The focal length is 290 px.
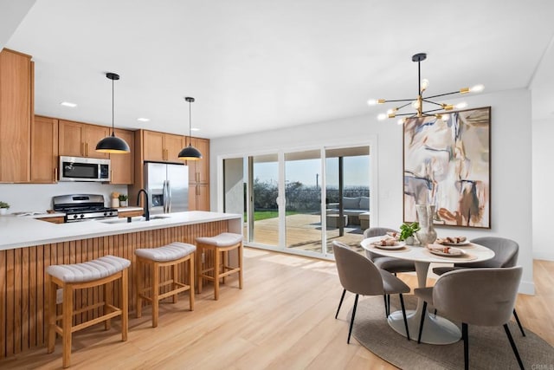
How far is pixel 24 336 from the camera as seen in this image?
219 centimetres

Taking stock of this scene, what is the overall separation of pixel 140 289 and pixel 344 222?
321 cm

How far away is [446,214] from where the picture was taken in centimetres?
364

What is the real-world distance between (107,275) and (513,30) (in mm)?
3417

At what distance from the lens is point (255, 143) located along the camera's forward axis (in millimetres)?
5750

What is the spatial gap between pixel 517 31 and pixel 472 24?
0.38m

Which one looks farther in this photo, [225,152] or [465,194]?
[225,152]

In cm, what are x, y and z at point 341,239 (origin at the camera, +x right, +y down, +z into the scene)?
(110, 93, 488)

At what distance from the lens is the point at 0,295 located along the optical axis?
208cm

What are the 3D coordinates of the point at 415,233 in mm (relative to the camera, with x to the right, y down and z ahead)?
(1272, 447, 2637)

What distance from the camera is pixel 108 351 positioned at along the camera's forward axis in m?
2.16

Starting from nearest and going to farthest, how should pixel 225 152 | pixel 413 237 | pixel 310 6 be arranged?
pixel 310 6 < pixel 413 237 < pixel 225 152

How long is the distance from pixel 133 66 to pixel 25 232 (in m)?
1.66

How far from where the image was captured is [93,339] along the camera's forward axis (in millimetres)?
2328

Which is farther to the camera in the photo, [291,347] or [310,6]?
[291,347]

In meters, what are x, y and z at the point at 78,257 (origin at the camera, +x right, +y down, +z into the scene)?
(-1.73, 0.63, 2.49)

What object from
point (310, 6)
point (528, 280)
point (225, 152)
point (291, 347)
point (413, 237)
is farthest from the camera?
point (225, 152)

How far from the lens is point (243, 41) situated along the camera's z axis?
2166 millimetres

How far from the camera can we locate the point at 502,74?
280cm

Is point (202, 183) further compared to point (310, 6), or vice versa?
point (202, 183)

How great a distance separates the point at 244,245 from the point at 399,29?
15.7 ft

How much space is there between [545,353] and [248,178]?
4.78 m

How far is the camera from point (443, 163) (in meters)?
3.64
